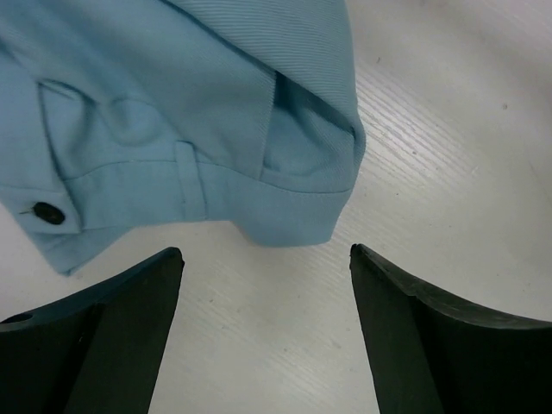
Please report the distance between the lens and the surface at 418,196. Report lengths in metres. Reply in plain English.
Along the camera's viewing axis, the surface at 418,196 is 0.221 metres out.
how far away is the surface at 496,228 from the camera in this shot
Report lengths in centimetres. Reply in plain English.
In this image, the depth of the surface at 496,228 is roughly 22.1 centimetres.
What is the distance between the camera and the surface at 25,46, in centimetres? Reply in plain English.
The surface at 25,46 lies at roughly 15.2 centimetres from the camera.
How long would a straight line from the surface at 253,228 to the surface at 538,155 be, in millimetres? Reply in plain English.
The surface at 253,228 and the surface at 538,155 are 189 millimetres apart.
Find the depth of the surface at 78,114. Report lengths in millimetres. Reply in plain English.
Measured from the camera, the surface at 78,114 is 179 millimetres away.
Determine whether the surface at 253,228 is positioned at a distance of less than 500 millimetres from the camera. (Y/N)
Y
